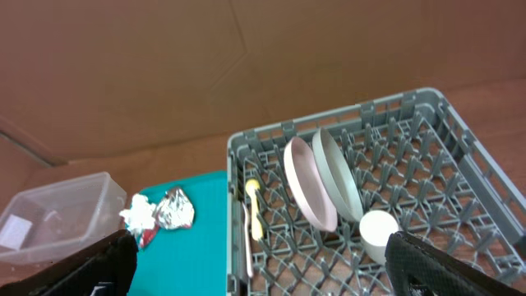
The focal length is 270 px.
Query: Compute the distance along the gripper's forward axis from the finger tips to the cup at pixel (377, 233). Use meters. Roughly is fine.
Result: 0.25
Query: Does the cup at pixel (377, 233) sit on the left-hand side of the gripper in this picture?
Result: No.
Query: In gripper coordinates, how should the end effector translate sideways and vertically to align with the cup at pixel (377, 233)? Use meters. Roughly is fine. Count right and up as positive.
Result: 0.18, -0.22
